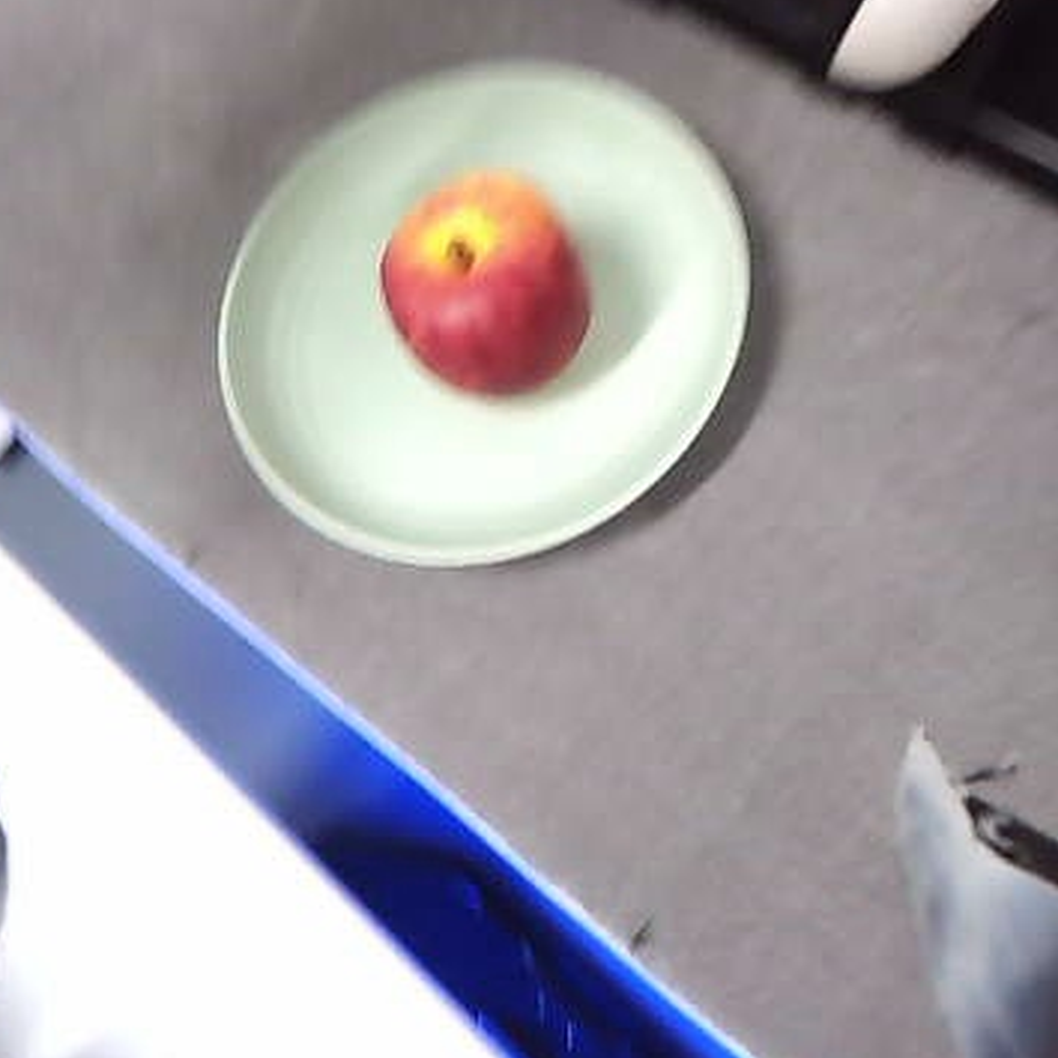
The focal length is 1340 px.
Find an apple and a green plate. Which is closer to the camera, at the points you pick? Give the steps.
Apple: pixel (482, 279), depth ~ 45.0 cm
Green plate: pixel (422, 473), depth ~ 50.0 cm
Comparison: 45.0 < 50.0
Closer: apple
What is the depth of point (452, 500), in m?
0.492
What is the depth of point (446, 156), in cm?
54.2
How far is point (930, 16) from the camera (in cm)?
39.7
